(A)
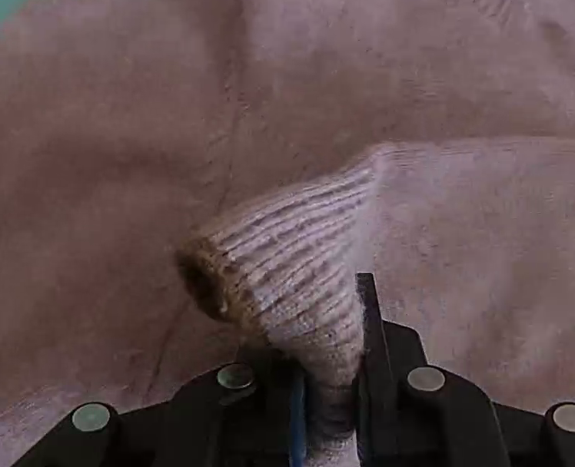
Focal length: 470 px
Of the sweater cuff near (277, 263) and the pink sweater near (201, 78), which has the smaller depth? the sweater cuff
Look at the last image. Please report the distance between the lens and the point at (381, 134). 17.4 centimetres
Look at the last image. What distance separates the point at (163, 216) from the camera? 15.6 centimetres
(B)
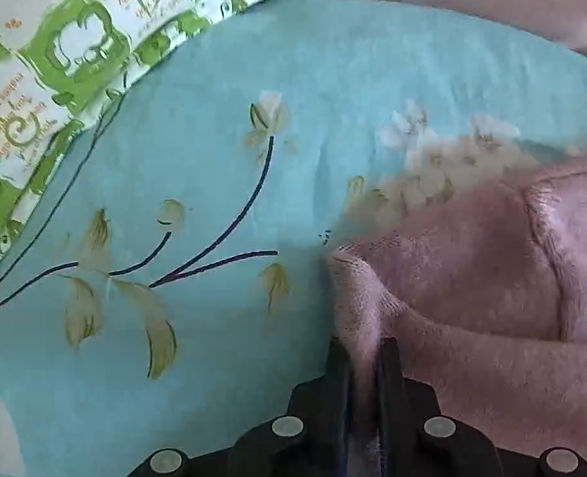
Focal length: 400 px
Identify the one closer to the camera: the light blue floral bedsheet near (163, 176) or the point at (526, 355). the point at (526, 355)
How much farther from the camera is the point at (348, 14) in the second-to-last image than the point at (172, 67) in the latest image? 3.2 centimetres
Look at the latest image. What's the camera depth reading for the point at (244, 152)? 13.7 centimetres
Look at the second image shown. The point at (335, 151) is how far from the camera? 13.7 centimetres
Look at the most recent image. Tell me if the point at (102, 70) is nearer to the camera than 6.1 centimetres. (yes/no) no
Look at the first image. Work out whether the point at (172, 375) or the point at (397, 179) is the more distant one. the point at (397, 179)
